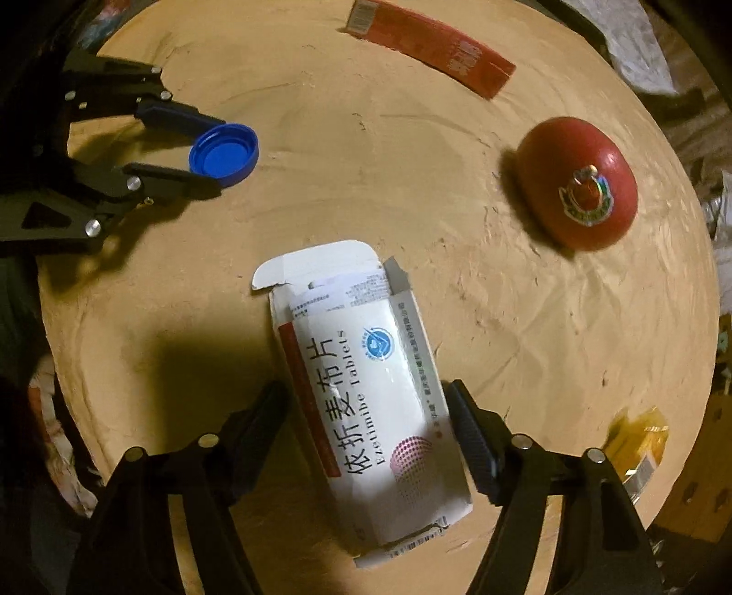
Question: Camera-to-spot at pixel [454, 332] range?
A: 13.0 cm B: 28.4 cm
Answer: A: 13.0 cm

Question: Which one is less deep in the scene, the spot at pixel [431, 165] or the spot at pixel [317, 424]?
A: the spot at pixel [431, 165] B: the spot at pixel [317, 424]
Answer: B: the spot at pixel [317, 424]

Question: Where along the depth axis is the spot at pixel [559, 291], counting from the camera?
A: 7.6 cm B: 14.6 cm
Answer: B: 14.6 cm

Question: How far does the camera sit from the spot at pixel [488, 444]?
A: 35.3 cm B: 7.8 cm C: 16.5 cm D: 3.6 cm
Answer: B: 7.8 cm

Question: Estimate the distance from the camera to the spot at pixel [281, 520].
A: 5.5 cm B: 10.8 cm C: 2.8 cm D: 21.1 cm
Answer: B: 10.8 cm

